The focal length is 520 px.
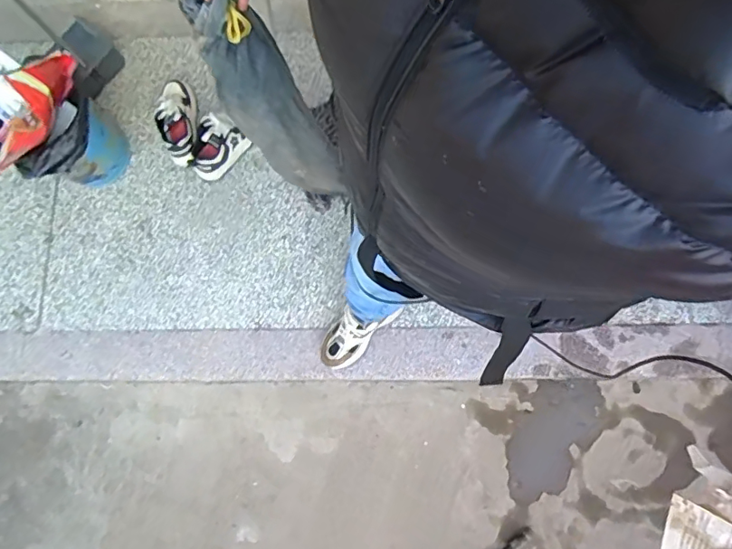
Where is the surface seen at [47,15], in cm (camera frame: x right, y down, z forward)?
(-85.5, -69.7, 144.8)

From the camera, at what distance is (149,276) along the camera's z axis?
4.520 feet

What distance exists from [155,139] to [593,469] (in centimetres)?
149.3

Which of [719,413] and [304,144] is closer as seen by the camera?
[304,144]

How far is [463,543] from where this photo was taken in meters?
1.329

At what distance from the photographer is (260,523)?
135.8cm

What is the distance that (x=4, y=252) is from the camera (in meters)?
1.422

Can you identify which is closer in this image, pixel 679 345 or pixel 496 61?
pixel 496 61

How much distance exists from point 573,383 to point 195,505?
1.060 meters

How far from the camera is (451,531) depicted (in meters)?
1.338

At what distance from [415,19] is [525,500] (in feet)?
4.601

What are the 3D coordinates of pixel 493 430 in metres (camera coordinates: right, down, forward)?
(0.348, 0.425, 1.385)

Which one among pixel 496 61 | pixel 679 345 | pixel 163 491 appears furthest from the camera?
pixel 163 491

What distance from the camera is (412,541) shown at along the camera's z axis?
1.327 meters

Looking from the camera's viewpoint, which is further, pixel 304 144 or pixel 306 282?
pixel 306 282

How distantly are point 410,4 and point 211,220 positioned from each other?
1.268 metres

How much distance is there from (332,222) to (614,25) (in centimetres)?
126.0

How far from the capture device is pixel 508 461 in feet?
4.485

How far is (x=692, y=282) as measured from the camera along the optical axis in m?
0.189

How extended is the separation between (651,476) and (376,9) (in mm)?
1497

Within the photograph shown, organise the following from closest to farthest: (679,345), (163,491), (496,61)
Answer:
(496,61)
(679,345)
(163,491)

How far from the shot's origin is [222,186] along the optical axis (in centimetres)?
141.5

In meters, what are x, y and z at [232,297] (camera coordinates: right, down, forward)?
(-0.340, 0.059, 1.343)
